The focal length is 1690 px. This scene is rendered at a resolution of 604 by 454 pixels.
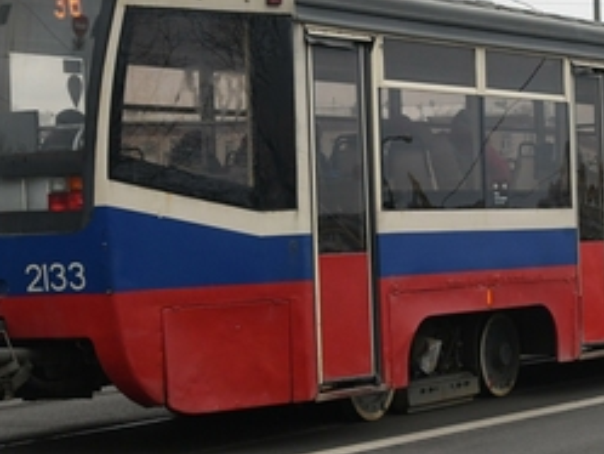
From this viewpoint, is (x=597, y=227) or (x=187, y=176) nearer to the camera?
(x=187, y=176)

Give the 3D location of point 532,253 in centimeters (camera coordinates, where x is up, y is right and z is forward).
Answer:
(-20, 171, 1248)

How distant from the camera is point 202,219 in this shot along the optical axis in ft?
32.4

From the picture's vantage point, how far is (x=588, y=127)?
43.4 feet

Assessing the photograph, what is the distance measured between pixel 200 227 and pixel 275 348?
0.92m

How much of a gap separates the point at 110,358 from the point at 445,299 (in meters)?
2.94

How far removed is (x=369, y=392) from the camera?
11006 millimetres

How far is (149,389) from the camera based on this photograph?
9573 mm

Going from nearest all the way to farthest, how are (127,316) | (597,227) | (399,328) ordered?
(127,316), (399,328), (597,227)

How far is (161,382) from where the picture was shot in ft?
31.6

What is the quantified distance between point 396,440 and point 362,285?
1.05 m

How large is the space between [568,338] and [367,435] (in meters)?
2.73

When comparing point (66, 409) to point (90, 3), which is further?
point (66, 409)

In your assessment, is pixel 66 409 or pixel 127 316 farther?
pixel 66 409

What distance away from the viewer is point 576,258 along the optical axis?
1298 cm

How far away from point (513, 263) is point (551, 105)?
137 centimetres

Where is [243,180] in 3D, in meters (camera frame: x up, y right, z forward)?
(0.27, -0.34, 10.09)

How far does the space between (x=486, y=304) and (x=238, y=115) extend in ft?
9.25

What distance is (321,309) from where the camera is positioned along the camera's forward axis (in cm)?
1047

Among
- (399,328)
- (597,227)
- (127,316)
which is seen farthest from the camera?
(597,227)

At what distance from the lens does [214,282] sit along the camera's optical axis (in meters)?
9.92

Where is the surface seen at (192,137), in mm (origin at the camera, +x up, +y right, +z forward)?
(523, -631, 9899)

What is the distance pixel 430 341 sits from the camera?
11921 mm
